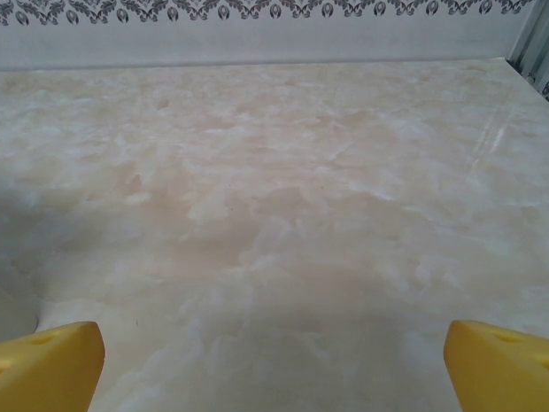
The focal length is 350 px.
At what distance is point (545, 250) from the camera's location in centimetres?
21.2

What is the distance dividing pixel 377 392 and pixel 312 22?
1.284 ft

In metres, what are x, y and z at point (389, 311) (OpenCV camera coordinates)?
(0.062, 0.057, 0.187)

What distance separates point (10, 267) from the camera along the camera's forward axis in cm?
21.3

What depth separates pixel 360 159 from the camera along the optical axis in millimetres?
276

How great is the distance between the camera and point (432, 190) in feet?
0.822

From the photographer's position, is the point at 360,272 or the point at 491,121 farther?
the point at 491,121

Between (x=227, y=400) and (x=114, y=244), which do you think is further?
(x=114, y=244)

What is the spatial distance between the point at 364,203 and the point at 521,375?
0.180 metres

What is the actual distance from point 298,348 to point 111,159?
21.2 centimetres

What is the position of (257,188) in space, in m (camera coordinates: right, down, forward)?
(-0.013, -0.013, 0.256)

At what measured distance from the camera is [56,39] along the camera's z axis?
0.419 meters

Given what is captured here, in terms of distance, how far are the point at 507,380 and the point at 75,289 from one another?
0.209 m

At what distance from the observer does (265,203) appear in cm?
24.6

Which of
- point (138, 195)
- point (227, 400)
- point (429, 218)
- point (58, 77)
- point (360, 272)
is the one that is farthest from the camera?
point (58, 77)

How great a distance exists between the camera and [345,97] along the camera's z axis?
0.345 metres

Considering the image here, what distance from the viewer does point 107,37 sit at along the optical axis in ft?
1.372

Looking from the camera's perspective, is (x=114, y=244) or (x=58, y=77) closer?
(x=114, y=244)

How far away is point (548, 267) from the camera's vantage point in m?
0.204

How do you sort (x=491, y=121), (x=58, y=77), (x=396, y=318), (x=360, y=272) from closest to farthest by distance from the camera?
1. (x=396, y=318)
2. (x=360, y=272)
3. (x=491, y=121)
4. (x=58, y=77)

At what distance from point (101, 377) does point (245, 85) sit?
0.293 m

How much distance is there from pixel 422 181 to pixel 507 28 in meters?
0.295

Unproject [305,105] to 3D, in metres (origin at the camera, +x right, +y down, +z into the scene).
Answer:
(0.029, -0.096, 0.335)
